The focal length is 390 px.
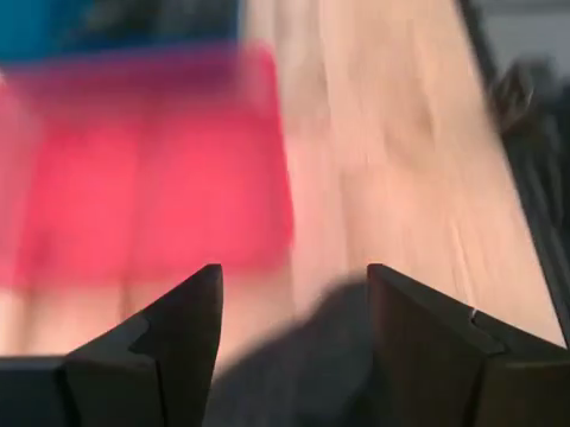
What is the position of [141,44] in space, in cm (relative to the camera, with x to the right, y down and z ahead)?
(-12.8, -15.2, 33.7)

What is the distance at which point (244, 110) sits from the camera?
0.38 meters

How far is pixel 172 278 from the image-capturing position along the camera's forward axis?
0.32 meters

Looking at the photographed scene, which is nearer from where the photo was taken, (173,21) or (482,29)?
(173,21)

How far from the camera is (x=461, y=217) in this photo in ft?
1.13

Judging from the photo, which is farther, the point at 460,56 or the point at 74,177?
the point at 460,56

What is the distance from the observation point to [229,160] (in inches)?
14.26

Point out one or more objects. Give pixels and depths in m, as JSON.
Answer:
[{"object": "hat", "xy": [324, 338], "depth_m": 0.305}]

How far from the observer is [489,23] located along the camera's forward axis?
42.7 cm

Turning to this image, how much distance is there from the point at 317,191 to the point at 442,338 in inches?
11.20

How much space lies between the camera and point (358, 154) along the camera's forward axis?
36.7 cm

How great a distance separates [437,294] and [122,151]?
0.34 m

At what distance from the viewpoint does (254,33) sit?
1.384 feet

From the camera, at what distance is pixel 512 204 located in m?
0.35

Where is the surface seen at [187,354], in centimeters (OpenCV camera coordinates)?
(-1.8, 2.6, 7.0)

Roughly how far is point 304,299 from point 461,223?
0.502 feet

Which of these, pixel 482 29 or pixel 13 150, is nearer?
pixel 13 150
